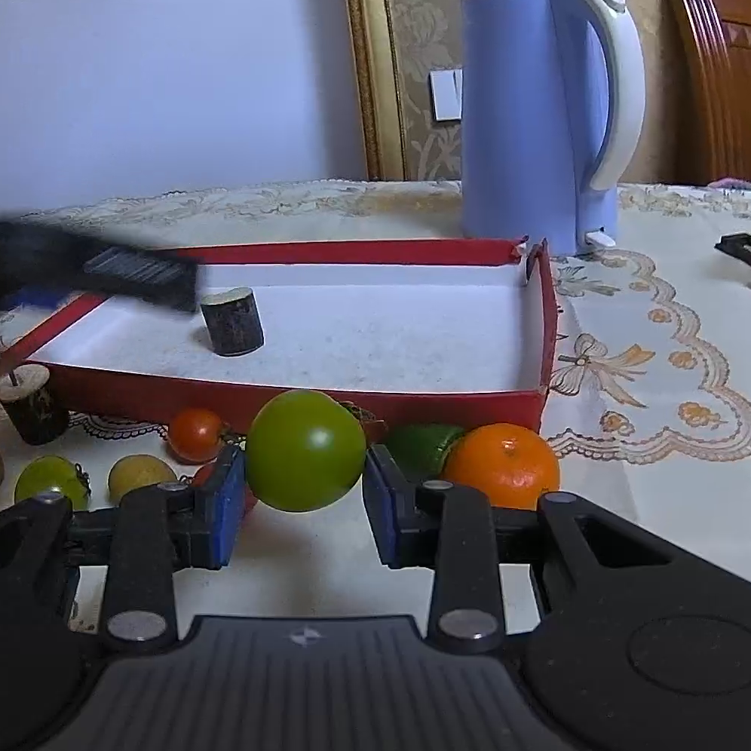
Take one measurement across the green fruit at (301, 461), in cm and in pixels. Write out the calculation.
Actual size ≈ 3.1 cm
Edge pixels: (292, 511), (316, 391)
Size in the image = √((316 - 292)² + (511 - 391)²) = 122 px
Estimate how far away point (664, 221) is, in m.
0.480
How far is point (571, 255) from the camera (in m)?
0.427
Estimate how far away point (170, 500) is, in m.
0.095
